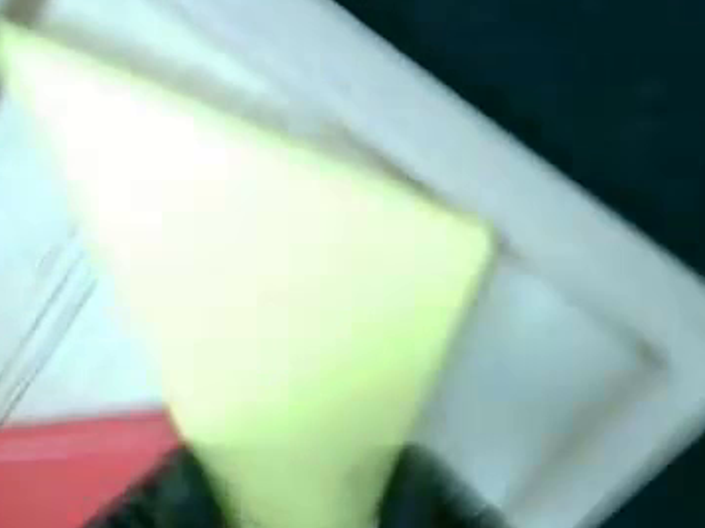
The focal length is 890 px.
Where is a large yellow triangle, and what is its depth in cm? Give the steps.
Position in the image: (297, 285)
Opposite edges: (152, 353), (446, 208)
Size in pixels = √((446 − 152)² + (353 − 208)²) = 328 px
Physical size ≈ 5.1 cm
Depth = focal length × physical size ÷ size in pixels = 890 × 5.1 ÷ 328 = 13.8 cm
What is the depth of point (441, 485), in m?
0.120
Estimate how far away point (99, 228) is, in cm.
13.1
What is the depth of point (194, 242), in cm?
13.2
